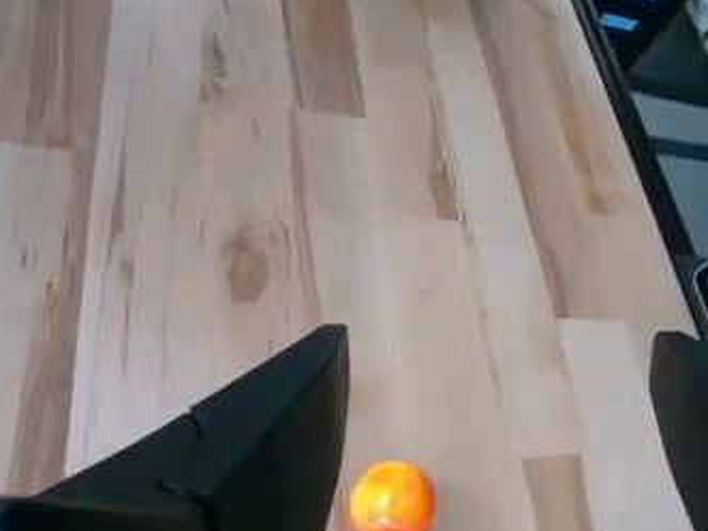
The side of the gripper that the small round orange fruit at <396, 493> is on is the left.
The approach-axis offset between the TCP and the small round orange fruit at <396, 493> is 0.112 m.
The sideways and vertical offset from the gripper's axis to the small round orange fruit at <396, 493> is 0.027 m to the left and 0.114 m down.
